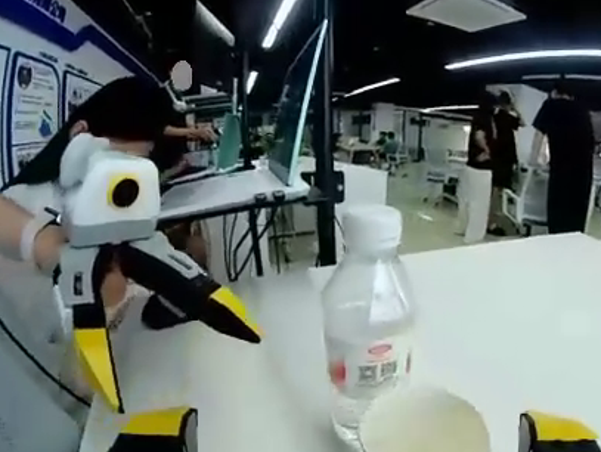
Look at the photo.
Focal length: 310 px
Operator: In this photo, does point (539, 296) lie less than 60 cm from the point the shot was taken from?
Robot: Yes.
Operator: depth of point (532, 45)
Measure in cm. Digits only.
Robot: 276.9
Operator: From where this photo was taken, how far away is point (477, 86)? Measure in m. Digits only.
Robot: 4.396
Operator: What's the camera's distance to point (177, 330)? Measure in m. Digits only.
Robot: 0.374
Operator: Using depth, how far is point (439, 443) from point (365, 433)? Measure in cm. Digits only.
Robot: 4.1
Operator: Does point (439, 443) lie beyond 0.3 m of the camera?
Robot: No.
